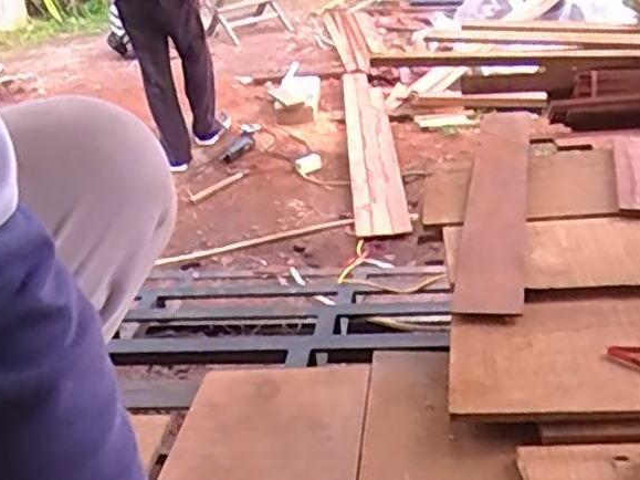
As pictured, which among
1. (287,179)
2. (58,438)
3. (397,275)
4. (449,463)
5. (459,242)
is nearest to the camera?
(58,438)

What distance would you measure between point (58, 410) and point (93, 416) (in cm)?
1.7

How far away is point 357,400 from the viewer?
0.752 metres

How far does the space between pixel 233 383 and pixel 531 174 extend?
0.555m

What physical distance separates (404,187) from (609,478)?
209.3 centimetres

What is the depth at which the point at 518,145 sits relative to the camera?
3.760ft

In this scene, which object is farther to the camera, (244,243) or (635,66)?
(244,243)

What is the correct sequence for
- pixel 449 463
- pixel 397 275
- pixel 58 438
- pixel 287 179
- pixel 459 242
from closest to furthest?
1. pixel 58 438
2. pixel 449 463
3. pixel 459 242
4. pixel 397 275
5. pixel 287 179

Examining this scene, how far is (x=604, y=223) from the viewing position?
3.069 ft

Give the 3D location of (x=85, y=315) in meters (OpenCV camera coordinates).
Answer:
(-0.110, 0.036, 0.344)

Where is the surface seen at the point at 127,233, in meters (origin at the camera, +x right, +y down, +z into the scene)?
(-0.117, -0.004, 0.442)

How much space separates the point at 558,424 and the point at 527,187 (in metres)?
0.454

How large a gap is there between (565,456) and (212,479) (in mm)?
325

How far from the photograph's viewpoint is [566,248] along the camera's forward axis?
35.36 inches

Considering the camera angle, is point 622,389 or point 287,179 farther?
point 287,179

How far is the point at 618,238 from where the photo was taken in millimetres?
909

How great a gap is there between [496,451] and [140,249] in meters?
0.400

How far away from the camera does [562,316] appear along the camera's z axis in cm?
79.3

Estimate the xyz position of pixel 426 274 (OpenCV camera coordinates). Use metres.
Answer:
(0.308, 0.101, 2.094)

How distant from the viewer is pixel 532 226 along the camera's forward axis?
3.102 feet

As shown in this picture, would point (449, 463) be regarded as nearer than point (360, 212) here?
Yes

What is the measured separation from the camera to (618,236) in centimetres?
91.6

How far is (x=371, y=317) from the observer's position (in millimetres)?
1634
